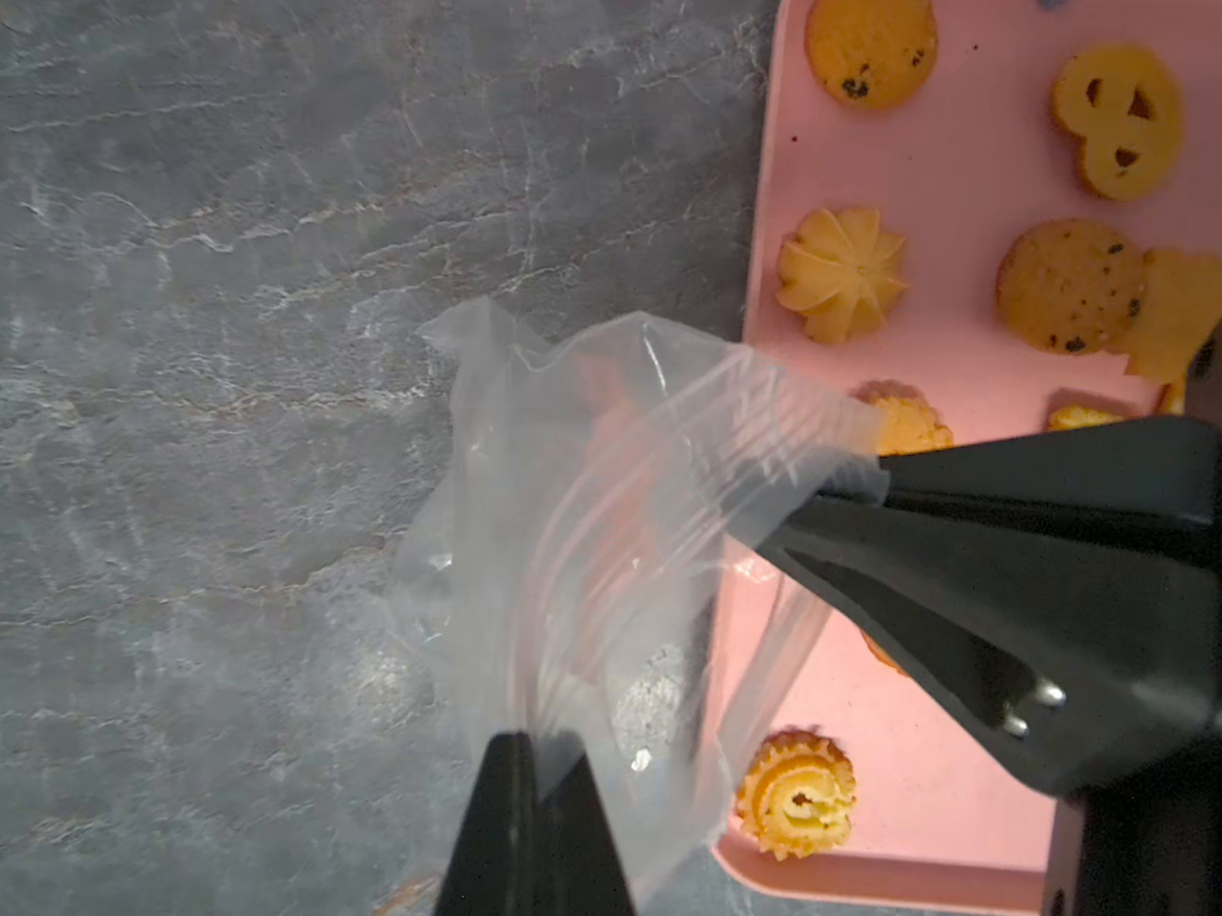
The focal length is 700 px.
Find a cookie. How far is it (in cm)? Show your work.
Position in the image: (842, 276)
Opposite edges: (778, 278), (902, 274)
Size in the image = √((902 − 778)² + (278 − 274)²) = 124 px
Real size ≈ 4.0 cm
Depth = focal length × real size / size in the image = 700 × 4.0 / 124 = 22.6 cm
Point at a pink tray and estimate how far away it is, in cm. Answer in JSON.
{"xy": [972, 132], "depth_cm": 23.5}
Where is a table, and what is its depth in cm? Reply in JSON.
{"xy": [65, 317], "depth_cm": 24.1}
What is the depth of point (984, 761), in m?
0.252
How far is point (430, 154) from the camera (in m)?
0.237
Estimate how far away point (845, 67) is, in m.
0.228
